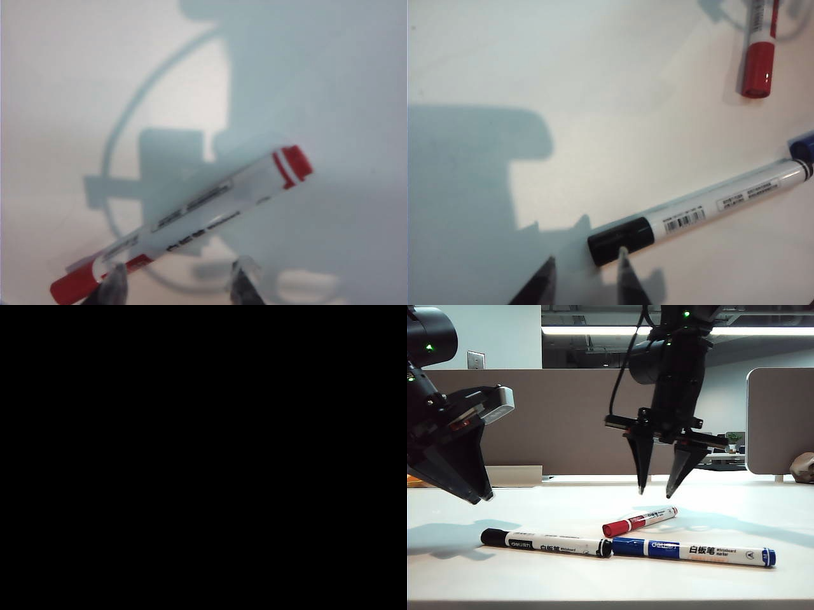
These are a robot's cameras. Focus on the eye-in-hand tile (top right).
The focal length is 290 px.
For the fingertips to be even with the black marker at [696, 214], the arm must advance 2.1 in.
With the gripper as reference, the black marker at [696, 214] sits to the right.
